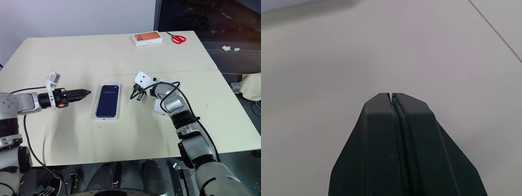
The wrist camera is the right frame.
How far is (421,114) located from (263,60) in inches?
3.23

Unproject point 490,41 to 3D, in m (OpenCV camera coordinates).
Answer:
(0.058, -0.034, 0.187)

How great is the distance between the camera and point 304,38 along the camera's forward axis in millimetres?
140

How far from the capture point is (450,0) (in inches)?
7.54

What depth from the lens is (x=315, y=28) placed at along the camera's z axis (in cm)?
14.5

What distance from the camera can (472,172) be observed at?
0.07 m

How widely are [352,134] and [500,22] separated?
0.16 metres

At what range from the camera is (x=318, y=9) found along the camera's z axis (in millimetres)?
152

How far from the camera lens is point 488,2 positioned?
0.672ft

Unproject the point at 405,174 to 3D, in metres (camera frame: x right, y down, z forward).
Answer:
(0.003, 0.015, 0.063)

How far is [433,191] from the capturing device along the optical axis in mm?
60

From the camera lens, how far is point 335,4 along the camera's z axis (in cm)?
15.7

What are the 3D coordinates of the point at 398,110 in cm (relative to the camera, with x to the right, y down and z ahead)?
(0.2, 0.3, 8.0)

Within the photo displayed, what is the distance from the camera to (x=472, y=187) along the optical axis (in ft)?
0.21
